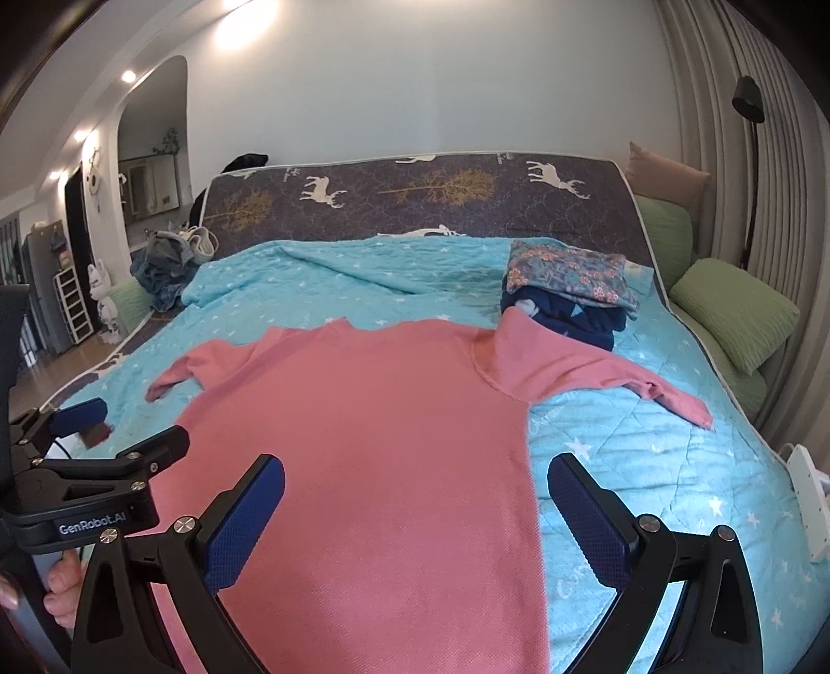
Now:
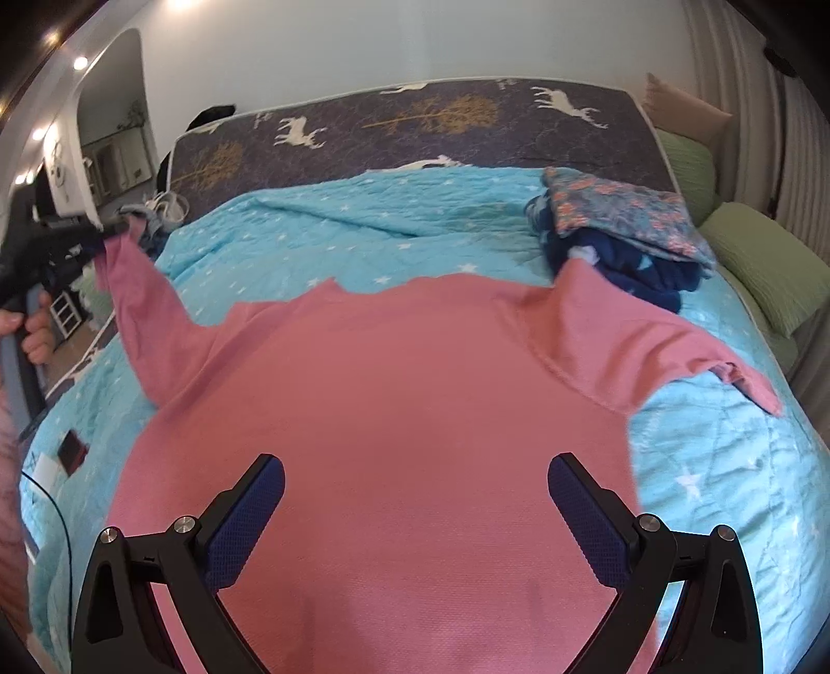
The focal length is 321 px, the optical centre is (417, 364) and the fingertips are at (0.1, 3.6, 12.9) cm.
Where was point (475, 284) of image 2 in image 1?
[443, 326]
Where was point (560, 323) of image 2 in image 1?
[493, 350]
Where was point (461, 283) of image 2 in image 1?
[433, 326]
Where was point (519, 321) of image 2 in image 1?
[470, 352]
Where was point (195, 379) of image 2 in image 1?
[222, 385]
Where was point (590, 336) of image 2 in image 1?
[515, 359]
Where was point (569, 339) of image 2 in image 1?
[498, 360]
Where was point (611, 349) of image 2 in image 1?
[532, 368]
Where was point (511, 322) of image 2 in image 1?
[465, 352]
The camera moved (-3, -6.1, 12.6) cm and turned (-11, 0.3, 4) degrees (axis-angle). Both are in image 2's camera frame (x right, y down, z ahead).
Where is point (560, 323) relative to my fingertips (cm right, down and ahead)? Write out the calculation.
Match in image 1: (493, 350)
Lens distortion: too large to triangulate
Estimated depth ≈ 24.1 cm
Right of the camera ≈ 11.6 cm
Down from the camera ≈ -3.4 cm
Offset = (right, down, depth) - fingertips = (11.6, -3.4, 24.1) - (0.1, 3.6, 12.9) = (11.5, -7.0, 11.2) cm
Is that point where the fingertips would close? no
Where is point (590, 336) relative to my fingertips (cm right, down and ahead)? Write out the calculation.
Match in image 1: (515, 359)
Lens distortion: too large to triangulate
Estimated depth ≈ 23.4 cm
Right of the camera ≈ 14.1 cm
Down from the camera ≈ -2.3 cm
Offset = (right, down, depth) - fingertips = (14.1, -2.3, 23.4) - (0.1, 3.6, 12.9) = (14.0, -5.9, 10.5) cm
Is that point where the fingertips would close? no
